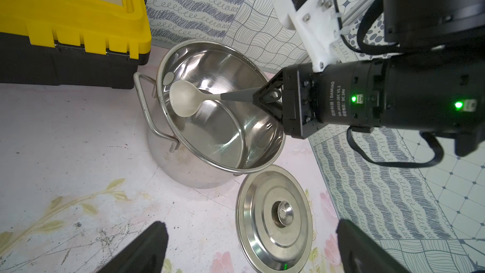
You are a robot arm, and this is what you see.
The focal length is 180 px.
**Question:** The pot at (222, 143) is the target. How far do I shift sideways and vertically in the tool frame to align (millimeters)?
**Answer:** left: 78 / down: 162

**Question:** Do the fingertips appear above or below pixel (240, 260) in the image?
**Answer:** above

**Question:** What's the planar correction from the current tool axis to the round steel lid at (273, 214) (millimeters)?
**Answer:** right: 59 / down: 312

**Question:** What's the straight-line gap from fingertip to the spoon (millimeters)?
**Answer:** 347

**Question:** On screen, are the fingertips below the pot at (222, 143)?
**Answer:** yes

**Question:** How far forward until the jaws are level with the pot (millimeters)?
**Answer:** 351

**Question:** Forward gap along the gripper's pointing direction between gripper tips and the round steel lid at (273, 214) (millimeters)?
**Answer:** 261

